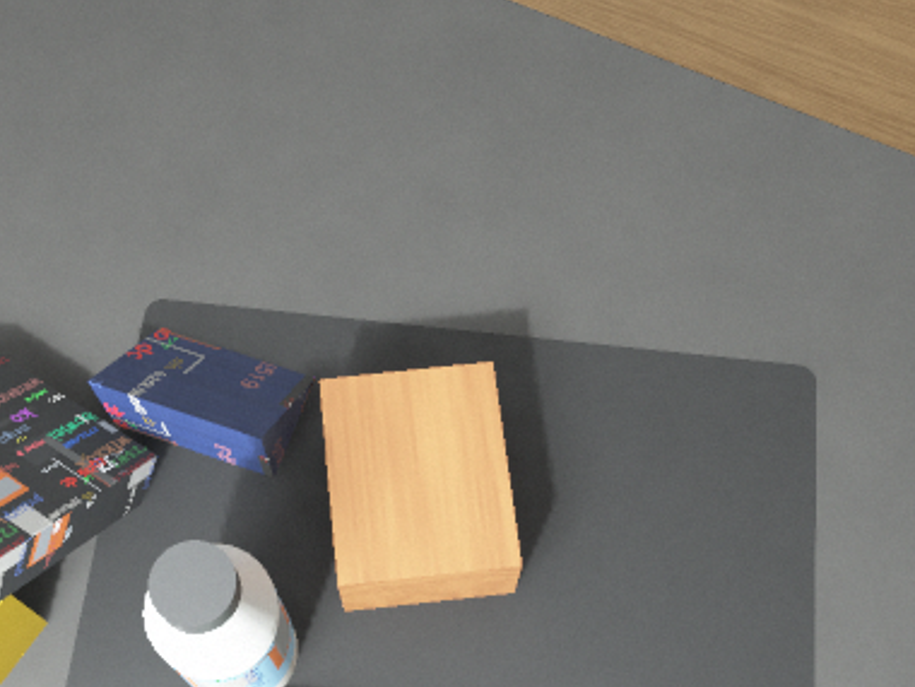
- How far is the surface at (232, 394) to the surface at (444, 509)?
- 0.110 m
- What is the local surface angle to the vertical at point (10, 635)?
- 0 degrees
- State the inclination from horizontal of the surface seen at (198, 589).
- 0 degrees
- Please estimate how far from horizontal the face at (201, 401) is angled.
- 45 degrees
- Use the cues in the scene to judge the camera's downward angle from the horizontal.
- 66 degrees
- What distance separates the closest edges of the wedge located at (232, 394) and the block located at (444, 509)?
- 0.013 m
